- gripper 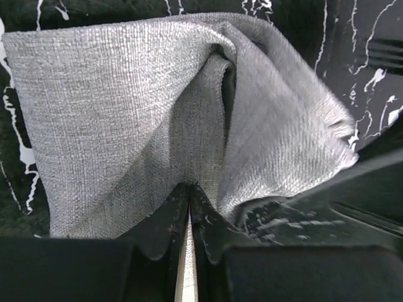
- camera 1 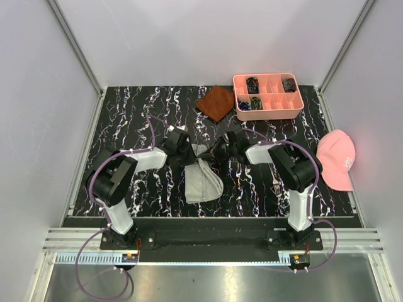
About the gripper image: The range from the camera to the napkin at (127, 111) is 0.117m.
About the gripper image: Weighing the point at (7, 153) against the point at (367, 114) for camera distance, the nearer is the point at (7, 153).
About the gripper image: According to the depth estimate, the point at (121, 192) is 0.130m from the camera.
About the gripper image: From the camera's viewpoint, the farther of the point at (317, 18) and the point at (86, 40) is the point at (317, 18).
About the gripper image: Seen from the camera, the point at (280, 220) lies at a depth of 0.114m.
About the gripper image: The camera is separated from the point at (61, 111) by 0.108m.
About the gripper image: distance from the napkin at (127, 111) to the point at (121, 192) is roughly 0.036m
